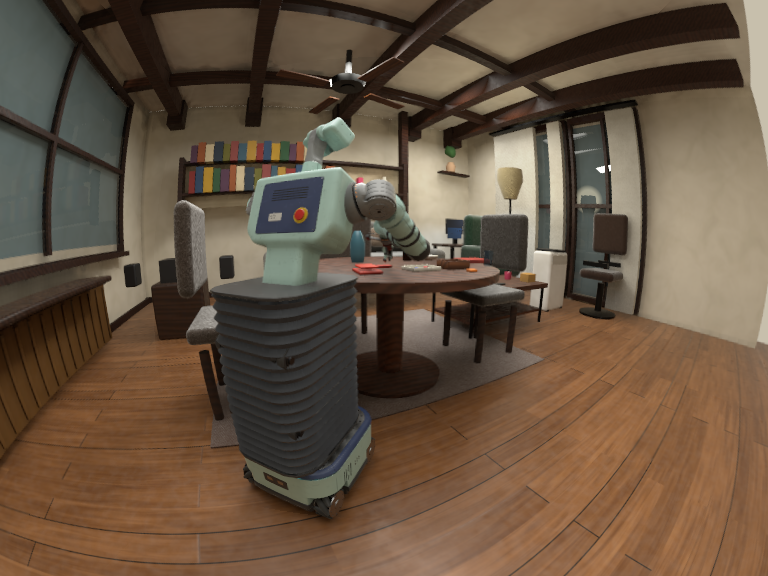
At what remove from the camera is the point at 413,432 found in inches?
51.66

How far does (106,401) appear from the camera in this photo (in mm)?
1174

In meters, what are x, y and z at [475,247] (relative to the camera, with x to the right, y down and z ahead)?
(1.248, -0.552, 3.855)

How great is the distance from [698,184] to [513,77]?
2.767m

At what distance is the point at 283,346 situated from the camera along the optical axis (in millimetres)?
654

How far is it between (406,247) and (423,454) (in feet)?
2.926

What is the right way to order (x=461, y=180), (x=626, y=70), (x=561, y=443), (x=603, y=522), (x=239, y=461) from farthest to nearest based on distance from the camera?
(x=461, y=180) → (x=626, y=70) → (x=561, y=443) → (x=239, y=461) → (x=603, y=522)

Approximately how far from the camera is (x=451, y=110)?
3907mm

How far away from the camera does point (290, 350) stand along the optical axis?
66.8cm

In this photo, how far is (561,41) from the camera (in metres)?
1.961

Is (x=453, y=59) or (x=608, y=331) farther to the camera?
(x=453, y=59)

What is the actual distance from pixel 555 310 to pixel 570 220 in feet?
5.102

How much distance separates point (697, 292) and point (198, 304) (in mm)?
5689

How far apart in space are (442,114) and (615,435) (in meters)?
4.685

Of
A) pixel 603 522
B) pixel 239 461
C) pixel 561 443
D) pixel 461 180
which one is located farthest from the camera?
pixel 461 180

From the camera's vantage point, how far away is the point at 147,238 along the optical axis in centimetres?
359.5

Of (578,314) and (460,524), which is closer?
(460,524)

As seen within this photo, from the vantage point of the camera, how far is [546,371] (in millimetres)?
1856

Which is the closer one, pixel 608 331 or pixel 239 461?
pixel 239 461

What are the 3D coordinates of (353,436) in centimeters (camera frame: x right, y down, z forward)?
(-10.8, 52.4, 94.4)

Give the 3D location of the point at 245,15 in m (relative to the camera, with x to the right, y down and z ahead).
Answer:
(-1.341, -2.639, 1.741)

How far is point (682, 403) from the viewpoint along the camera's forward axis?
3.591ft

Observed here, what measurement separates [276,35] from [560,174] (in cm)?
432.8
